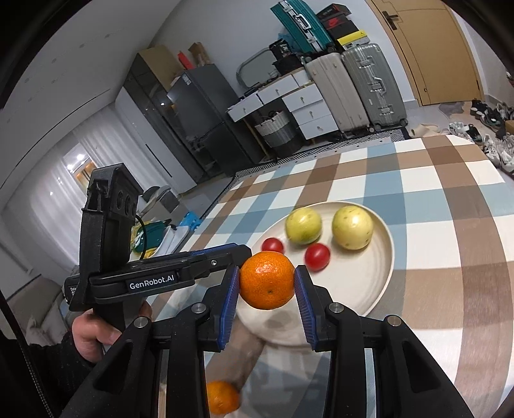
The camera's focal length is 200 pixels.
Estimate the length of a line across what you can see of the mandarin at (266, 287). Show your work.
Real size ≈ 3.9 cm
Endpoints: (266, 250), (266, 310)
Size in the image = 310 - 250 = 60 px
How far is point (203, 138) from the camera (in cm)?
227.5
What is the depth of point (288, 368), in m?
0.156
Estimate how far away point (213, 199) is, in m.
2.380
